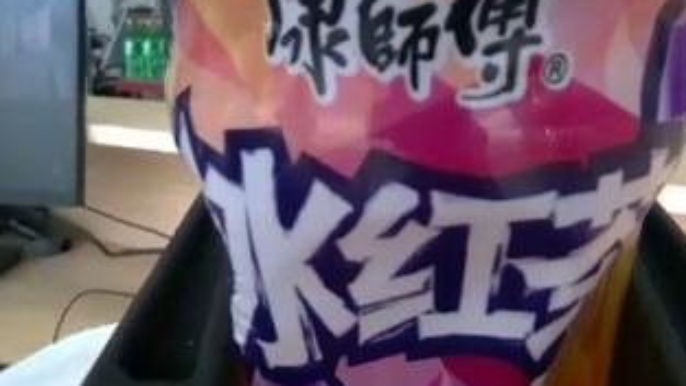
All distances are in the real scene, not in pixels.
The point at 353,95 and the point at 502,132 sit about 0.014 meters from each other.
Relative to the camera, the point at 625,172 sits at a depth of 0.068 meters.
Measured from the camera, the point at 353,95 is 0.062 meters away.
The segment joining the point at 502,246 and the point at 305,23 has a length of 0.028 meters.
